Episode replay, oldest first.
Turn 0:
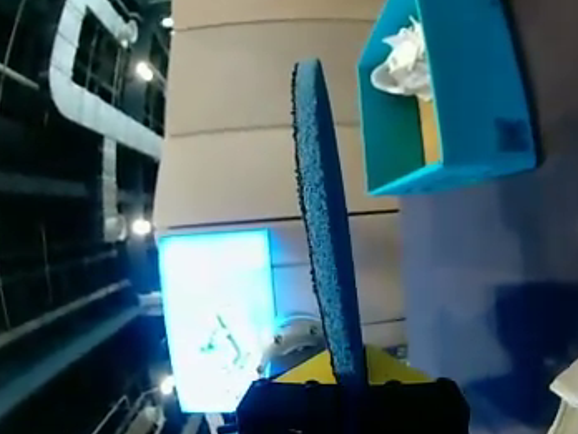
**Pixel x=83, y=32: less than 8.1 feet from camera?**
no

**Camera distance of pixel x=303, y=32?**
7.3 feet

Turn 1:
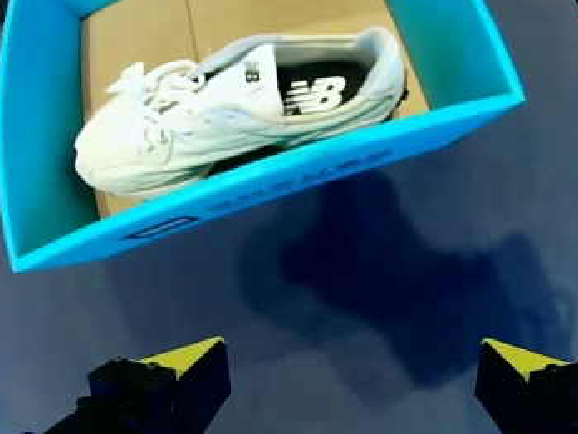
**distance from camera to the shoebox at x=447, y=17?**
0.7 feet

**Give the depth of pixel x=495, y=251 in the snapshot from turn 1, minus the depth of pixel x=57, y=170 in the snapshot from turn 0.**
-12.2 feet

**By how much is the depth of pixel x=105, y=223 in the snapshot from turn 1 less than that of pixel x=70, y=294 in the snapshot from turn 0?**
12.9 feet

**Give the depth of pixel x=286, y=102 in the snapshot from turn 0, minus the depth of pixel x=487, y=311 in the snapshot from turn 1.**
6.3 feet

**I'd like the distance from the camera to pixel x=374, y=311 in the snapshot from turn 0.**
6.8 feet

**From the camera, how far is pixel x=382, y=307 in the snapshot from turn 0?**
6.8 feet

